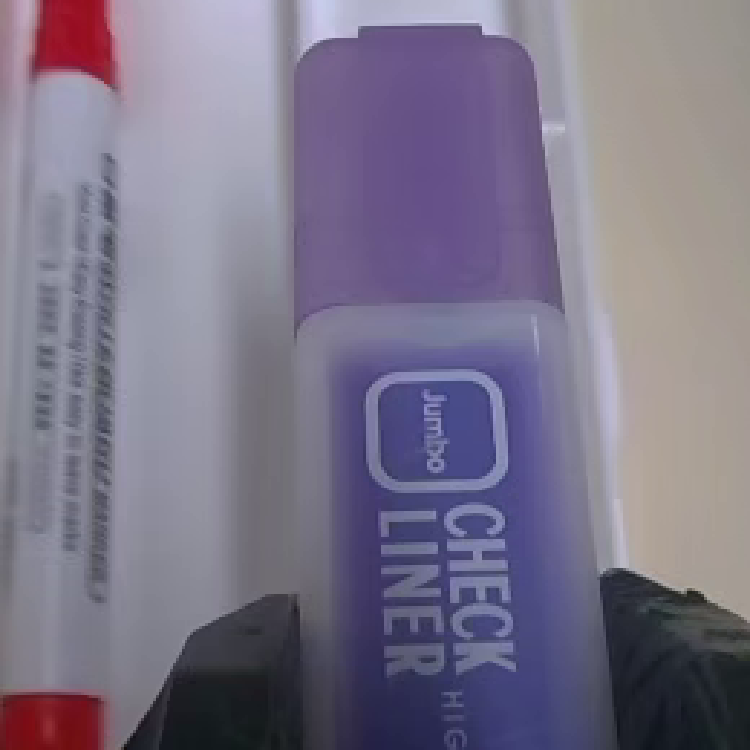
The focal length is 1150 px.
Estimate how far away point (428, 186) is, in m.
0.100
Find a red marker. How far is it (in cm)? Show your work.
Location: (59, 480)
Edges: (18, 332), (113, 335)
Apparent span = sqrt((113 - 18)^2 + (335 - 332)^2) = 95 px
Actual span ≈ 1.3 cm
Depth = focal length * actual span / apparent span = 1150 * 1.3 / 95 = 15.7 cm
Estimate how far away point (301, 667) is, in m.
0.087
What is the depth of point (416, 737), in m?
0.080
